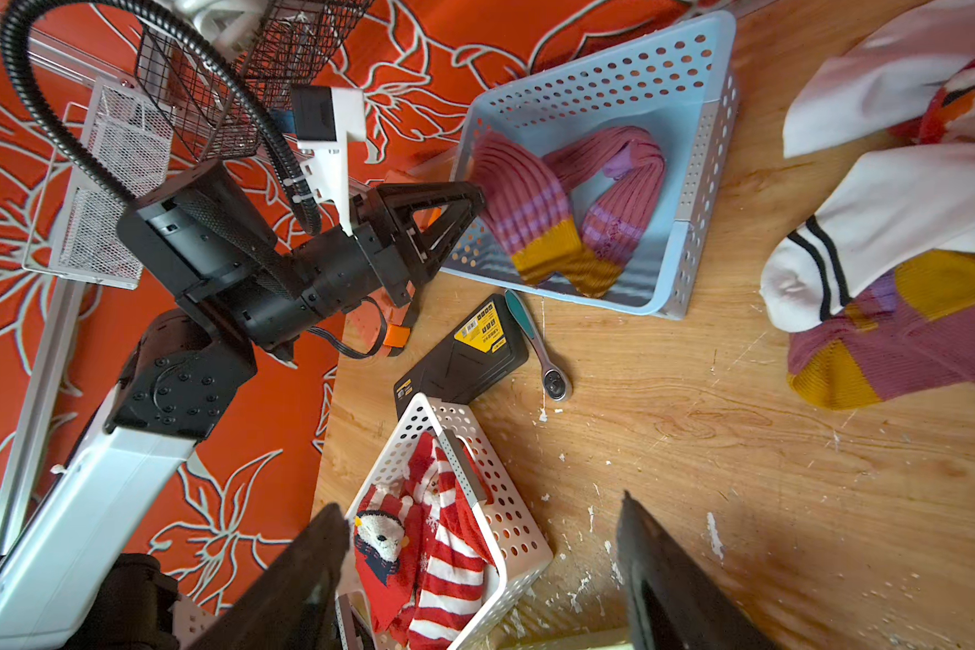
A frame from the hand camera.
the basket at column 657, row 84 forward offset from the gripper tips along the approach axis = 0.33 m.
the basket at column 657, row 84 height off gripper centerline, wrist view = Up by 0.11 m.
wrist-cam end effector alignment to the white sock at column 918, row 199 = Right by 0.22 m / up by 0.05 m.
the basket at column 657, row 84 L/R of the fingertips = Right.
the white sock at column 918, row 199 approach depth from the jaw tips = 0.13 m.
